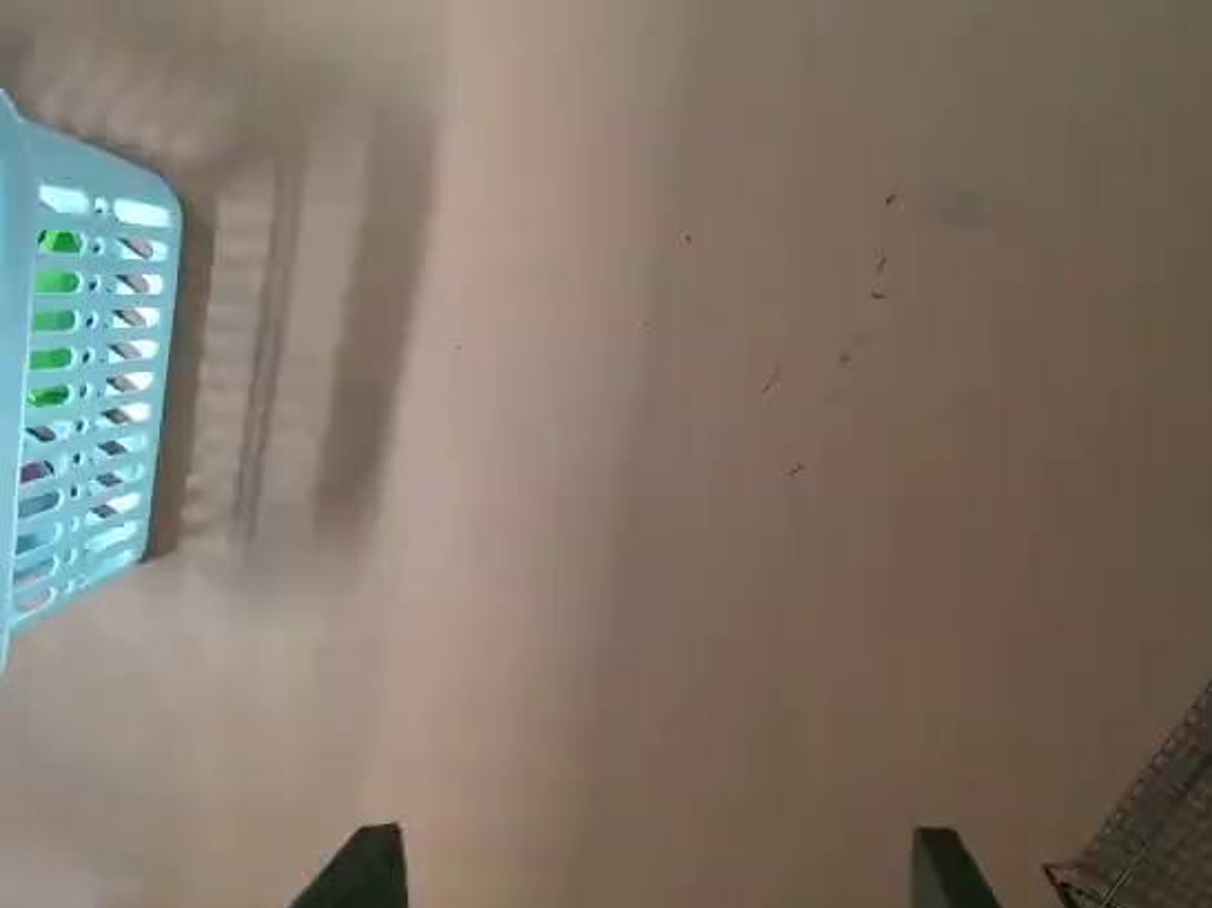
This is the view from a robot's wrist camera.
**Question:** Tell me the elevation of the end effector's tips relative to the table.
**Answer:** 40.4 centimeters

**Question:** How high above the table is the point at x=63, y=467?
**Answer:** 10.9 centimeters

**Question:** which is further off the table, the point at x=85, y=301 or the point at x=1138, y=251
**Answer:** The point at x=85, y=301

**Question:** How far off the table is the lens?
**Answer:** 54.1 centimeters

